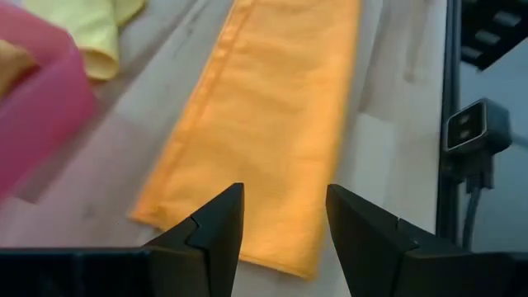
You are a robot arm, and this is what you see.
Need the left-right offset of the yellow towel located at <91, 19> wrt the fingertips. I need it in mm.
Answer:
Left by 185 mm.
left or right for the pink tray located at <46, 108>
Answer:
Left.
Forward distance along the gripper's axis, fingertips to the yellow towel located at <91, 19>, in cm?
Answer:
19.5 cm.
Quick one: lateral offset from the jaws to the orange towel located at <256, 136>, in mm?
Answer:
Left by 20 mm.
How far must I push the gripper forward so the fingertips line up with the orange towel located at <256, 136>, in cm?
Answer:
15.0 cm.
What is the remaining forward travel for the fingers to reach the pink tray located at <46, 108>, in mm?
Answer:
93 mm.
